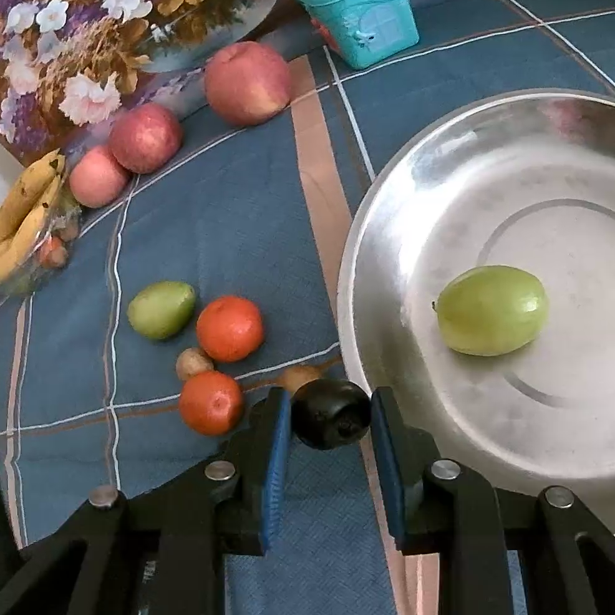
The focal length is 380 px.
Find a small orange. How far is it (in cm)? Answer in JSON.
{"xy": [229, 325], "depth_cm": 20.6}
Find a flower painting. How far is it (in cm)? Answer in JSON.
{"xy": [115, 22], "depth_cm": 27.0}
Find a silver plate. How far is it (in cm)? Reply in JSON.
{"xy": [572, 188], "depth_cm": 18.1}
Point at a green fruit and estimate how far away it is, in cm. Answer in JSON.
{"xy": [492, 309], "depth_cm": 14.6}
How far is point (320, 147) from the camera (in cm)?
26.0
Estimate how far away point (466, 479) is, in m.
0.072
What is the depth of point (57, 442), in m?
0.277
